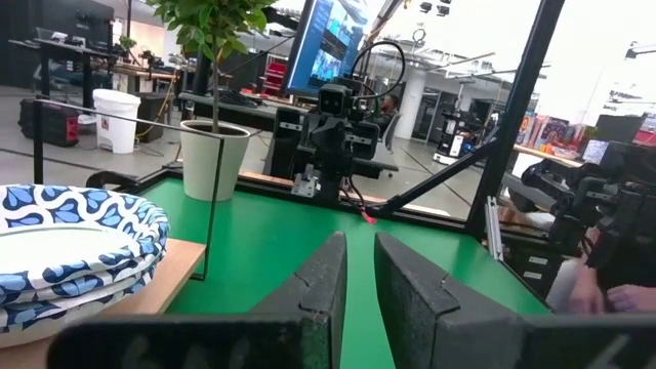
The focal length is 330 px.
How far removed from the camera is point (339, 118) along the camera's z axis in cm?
58.7

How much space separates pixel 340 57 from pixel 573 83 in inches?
133.09

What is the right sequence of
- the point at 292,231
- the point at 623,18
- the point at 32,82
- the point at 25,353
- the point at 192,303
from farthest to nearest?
the point at 32,82 > the point at 623,18 > the point at 292,231 > the point at 192,303 > the point at 25,353

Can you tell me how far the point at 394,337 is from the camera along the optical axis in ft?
0.277

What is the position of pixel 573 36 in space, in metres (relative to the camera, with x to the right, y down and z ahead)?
(2.560, -1.603, 3.465)

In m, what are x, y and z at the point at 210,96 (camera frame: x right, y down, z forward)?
(-0.430, -0.326, 1.182)

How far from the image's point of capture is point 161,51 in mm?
4579

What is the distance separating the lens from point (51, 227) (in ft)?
1.012

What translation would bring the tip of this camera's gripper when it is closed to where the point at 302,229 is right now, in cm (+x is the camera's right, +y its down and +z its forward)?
(-6.3, 5.8, 51.7)

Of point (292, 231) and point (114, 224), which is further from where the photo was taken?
point (292, 231)

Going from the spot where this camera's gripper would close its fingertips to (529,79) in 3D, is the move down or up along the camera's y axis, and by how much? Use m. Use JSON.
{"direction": "up", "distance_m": 0.252}

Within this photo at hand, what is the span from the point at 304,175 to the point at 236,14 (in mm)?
407

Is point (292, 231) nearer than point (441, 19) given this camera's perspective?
Yes

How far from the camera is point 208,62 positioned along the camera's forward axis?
1.067 m

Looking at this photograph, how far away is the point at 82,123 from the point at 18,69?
147.4 centimetres

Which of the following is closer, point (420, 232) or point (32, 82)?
point (420, 232)

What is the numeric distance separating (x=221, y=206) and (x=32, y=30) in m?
5.026

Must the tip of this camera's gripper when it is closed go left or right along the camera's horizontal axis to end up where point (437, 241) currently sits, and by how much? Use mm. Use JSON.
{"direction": "right", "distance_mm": 219}

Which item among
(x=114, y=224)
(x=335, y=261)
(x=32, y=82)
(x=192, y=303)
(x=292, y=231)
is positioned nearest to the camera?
(x=335, y=261)

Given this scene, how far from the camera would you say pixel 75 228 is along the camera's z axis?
1.038ft

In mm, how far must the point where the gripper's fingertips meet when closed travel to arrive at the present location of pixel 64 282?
197

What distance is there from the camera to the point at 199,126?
2.241 ft

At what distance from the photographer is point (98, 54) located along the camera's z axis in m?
3.849

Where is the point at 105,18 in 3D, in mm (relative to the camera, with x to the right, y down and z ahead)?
(-2690, -2015, 3909)

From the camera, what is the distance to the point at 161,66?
458.2cm

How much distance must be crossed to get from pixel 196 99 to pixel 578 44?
4032 millimetres

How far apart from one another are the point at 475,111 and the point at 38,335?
528.0 cm
